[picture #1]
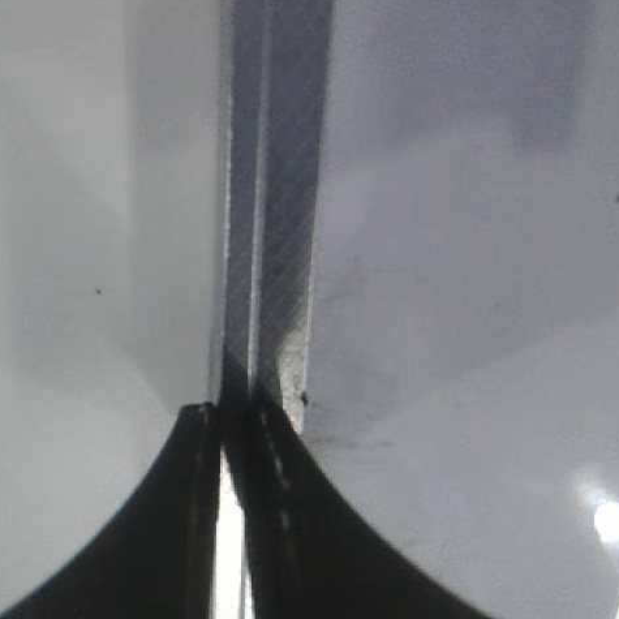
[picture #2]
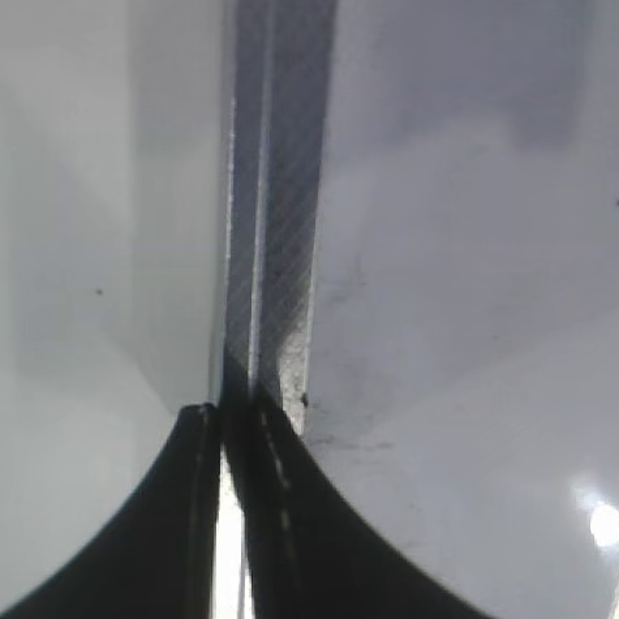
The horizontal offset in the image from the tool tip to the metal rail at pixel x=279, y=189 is 7 millimeters to the right.
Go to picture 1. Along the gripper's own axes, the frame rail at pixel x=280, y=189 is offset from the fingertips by 8 millimeters to the right, 52 millimeters up and 9 millimeters forward.
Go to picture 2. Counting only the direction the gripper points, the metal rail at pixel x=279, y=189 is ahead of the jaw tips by 9 millimeters.
